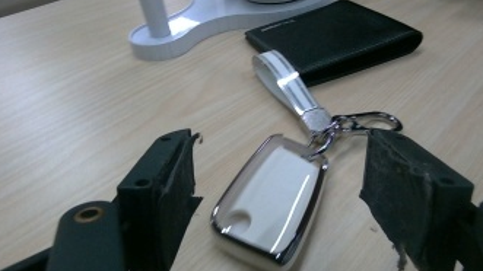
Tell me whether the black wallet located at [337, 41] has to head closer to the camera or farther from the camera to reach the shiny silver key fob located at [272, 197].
closer
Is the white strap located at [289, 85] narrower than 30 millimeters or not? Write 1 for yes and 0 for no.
1
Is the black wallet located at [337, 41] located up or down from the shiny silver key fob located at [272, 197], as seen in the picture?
up
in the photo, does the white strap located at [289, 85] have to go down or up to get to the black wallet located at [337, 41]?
up
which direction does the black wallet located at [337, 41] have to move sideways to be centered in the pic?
left
